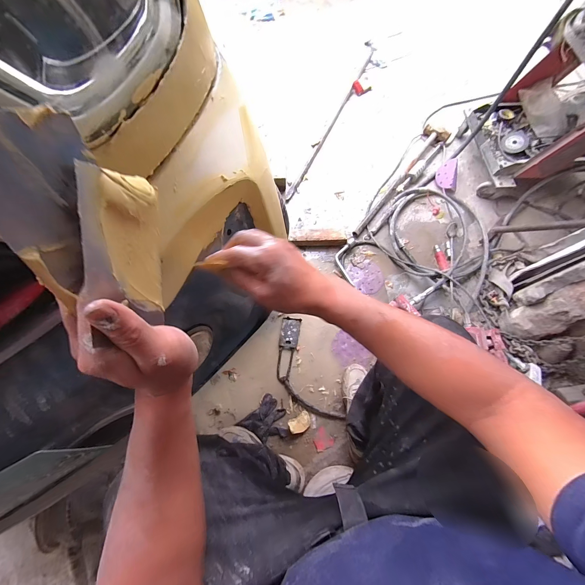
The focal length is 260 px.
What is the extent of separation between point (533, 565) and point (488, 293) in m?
0.951

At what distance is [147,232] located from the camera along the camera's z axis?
22.8 cm

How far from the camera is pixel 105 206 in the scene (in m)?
0.192

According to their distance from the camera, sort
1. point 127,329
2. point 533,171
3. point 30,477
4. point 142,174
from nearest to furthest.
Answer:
point 127,329 → point 142,174 → point 30,477 → point 533,171

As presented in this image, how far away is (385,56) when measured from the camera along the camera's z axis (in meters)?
1.489

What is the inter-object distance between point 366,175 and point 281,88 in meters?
0.877

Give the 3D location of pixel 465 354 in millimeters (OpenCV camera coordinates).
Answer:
(194, 70, 297)

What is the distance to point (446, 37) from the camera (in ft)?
4.863

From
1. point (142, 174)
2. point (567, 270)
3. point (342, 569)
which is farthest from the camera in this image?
point (567, 270)

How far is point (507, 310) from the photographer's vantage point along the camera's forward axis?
3.013 feet

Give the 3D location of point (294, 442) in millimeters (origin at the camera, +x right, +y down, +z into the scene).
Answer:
(7, 462, 812)

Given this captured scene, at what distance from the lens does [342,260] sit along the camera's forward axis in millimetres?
1027

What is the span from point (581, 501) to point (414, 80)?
183.2cm

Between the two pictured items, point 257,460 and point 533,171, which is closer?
point 257,460

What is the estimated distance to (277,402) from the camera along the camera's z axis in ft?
2.812

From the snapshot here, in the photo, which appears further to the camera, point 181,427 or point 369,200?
point 369,200

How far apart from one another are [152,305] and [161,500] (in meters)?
0.199

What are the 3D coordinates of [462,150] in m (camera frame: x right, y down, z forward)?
(0.777, -0.645, 1.203)

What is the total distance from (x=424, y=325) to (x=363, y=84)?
5.280ft

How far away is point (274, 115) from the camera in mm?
1421

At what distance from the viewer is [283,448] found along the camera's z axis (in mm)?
809

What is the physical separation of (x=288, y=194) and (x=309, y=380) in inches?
30.54

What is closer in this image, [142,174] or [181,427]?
[181,427]
